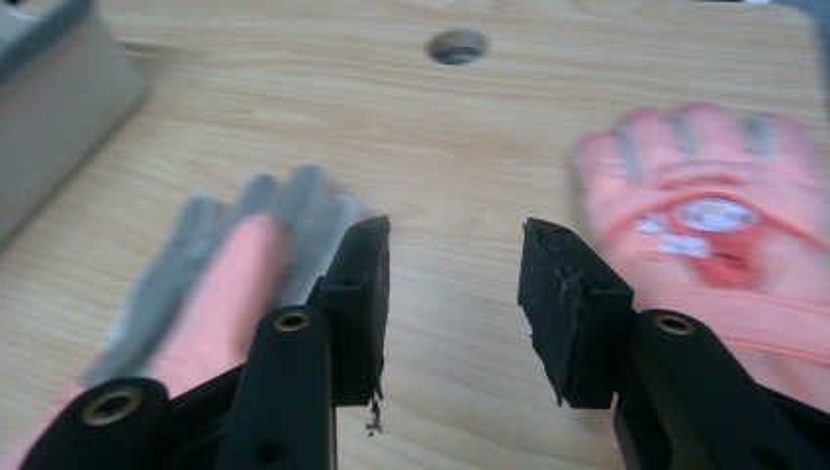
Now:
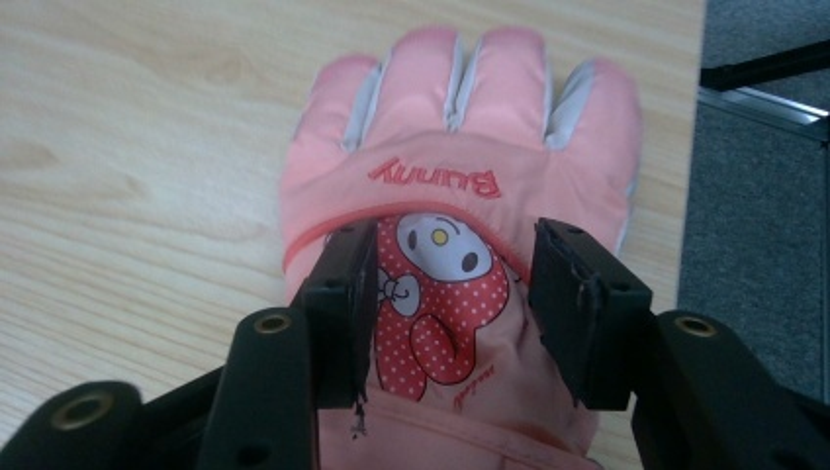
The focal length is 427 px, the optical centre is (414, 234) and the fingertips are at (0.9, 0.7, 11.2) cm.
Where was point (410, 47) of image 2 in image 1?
[636, 122]
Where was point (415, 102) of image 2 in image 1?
[661, 150]
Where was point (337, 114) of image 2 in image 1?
[611, 163]
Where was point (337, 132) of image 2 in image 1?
[617, 172]
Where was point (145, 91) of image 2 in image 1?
[462, 167]
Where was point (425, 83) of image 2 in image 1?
[661, 140]
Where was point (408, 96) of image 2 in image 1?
[654, 148]
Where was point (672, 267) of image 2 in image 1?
out of view
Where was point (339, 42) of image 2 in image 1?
[572, 126]
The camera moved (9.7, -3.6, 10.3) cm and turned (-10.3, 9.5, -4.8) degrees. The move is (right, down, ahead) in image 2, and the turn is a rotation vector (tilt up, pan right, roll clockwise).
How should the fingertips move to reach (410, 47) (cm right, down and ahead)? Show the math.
In image 1: (636, 122)
Lens distortion: small
With the camera's turn undone = (636, 122) rotated by (10.3, -9.5, 4.8) degrees = (574, 63)
Disparity in x = 574 − 410 = 164 px
Pixels from centre = 574 − 414 = 160 px
Depth = (focal length × move right − pixels from centre × move ahead) / disparity = (427 × 9.7 − 160 × 10.3) / 164 = (4141.9 − 1648) / 164 = 2493.9 / 164 = 15.2 cm
Right of the camera = (x − centre x) × depth / focal length = (410 − 414) × 15.2 / 427 = -0.1 cm
Down from the camera = (y − centre y) × depth / focal length = (47 − 234) × 15.2 / 427 = -6.7 cm
From the fingertips = (right, down, depth) − fingertips = (-0.1, -6.7, 15.2) − (0.9, 0.7, 11.2) = (-1.0, -7.4, 4.0) cm
Between the fingers? no
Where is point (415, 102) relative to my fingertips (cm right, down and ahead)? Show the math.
In image 1: (661, 150)
Lens distortion: small
With the camera's turn undone = (661, 150) rotated by (10.3, -9.5, 4.8) degrees = (592, 95)
Disparity in x = 592 − 415 = 177 px
Pixels from centre = 592 − 414 = 178 px
Depth = (focal length × move right − pixels from centre × move ahead) / disparity = (427 × 9.7 − 178 × 10.3) / 177 = (4141.9 − 1833.4) / 177 = 2308.5 / 177 = 13.0 cm
Right of the camera = (x − centre x) × depth / focal length = (415 − 414) × 13.0 / 427 = 0.0 cm
Down from the camera = (y − centre y) × depth / focal length = (102 − 234) × 13.0 / 427 = -4.0 cm
From the fingertips = (right, down, depth) − fingertips = (0.0, -4.0, 13.0) − (0.9, 0.7, 11.2) = (-0.9, -4.7, 1.8) cm
Between the fingers? no
